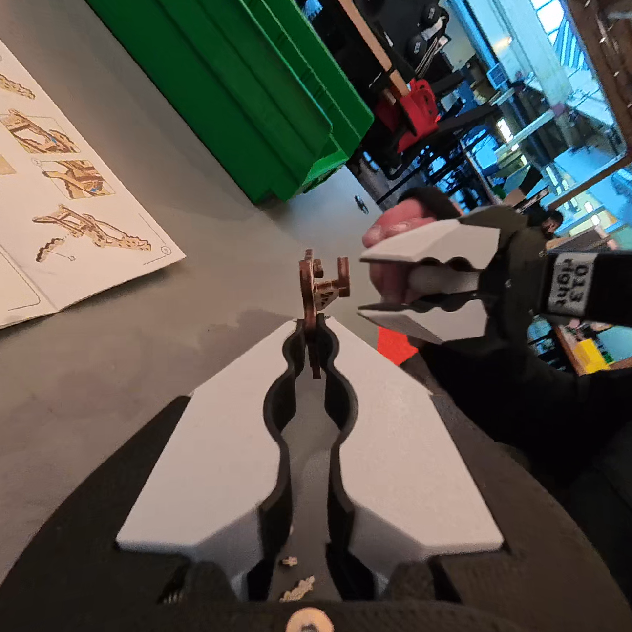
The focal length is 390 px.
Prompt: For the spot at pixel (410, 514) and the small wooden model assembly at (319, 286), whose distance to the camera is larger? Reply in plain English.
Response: It would be the small wooden model assembly at (319, 286).

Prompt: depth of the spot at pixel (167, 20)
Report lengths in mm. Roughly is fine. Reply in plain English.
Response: Its depth is about 340 mm.

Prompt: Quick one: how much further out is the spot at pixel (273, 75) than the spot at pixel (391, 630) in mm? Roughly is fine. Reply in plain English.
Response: About 286 mm further away.

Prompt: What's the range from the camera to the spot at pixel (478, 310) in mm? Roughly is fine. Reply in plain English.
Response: About 254 mm from the camera.

